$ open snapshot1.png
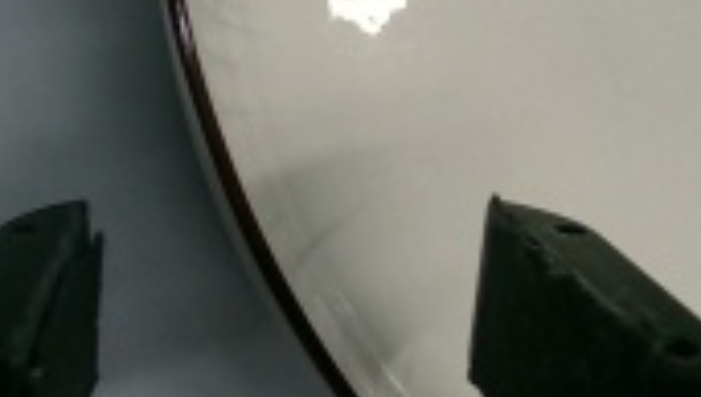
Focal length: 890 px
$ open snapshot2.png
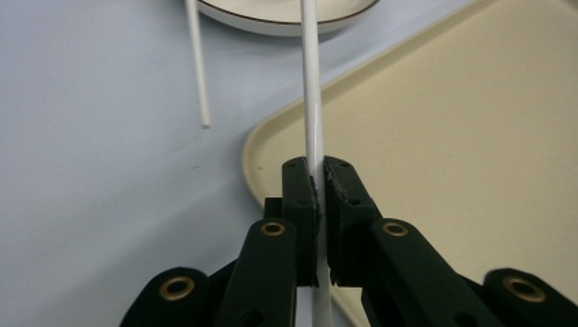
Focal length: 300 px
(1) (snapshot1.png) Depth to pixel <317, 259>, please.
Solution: 0.115 m
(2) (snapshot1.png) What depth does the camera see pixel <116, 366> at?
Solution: 0.109 m
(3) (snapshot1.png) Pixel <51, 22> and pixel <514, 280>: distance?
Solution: 0.065 m
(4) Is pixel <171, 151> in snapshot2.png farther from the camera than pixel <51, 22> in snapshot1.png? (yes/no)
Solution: Yes
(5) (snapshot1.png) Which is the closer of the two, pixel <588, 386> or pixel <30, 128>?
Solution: Pixel <588, 386>
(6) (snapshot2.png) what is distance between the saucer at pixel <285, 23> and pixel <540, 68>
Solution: 0.224 m
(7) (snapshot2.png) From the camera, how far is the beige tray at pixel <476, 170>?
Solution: 0.193 m
